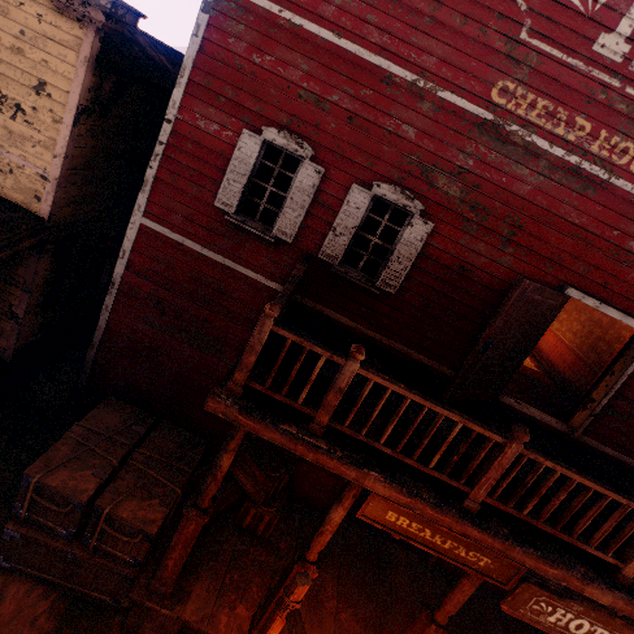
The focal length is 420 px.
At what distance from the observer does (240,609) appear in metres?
6.79

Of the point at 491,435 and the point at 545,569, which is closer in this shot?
the point at 491,435

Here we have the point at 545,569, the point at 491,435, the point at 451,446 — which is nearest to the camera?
the point at 491,435

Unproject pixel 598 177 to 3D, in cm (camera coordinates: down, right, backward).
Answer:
(-217, 432, -619)

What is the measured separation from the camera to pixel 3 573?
21.9 ft

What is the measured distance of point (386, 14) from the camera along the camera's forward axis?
5757 millimetres

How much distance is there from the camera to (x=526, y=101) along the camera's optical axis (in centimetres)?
593

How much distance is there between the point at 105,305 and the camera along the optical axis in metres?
8.03

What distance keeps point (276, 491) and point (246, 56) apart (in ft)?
24.6

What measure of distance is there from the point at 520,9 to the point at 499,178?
7.67ft

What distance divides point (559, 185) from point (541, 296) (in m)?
1.78

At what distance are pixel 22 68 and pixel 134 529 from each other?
24.7 ft

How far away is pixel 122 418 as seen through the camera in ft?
25.3

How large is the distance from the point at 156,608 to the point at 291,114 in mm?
7596

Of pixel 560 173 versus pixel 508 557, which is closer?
pixel 508 557

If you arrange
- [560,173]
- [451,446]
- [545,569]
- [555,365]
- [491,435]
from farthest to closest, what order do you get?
[555,365], [560,173], [451,446], [545,569], [491,435]

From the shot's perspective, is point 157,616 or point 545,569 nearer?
point 545,569

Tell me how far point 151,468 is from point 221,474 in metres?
2.17

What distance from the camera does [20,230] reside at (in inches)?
275

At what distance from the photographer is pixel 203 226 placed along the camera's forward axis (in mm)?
7247

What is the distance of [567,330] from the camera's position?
11.0 meters

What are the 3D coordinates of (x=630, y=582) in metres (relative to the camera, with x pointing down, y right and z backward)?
(2.88, 3.45, -4.84)

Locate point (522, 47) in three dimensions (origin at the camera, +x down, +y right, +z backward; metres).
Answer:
(-3.93, 3.00, -5.70)
